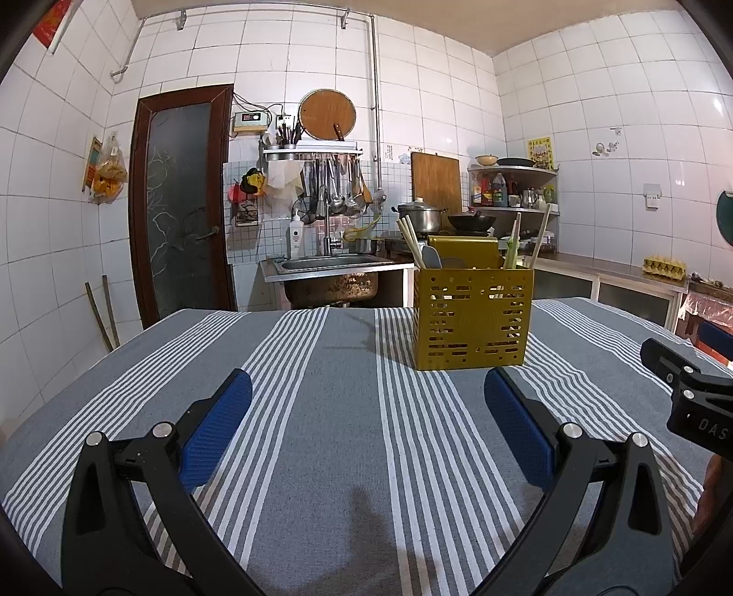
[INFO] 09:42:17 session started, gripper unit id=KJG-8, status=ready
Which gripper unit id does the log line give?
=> KJG-8
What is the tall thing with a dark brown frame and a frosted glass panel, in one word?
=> Door
Hey, which is nearer the camera, pixel [507, 182] or the yellow perforated utensil holder located at [472, 319]? Tell me briefly.
=> I'd say the yellow perforated utensil holder located at [472, 319].
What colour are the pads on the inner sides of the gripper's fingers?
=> The pads are blue.
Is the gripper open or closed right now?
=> The gripper is open, with a wide gap between its fingers.
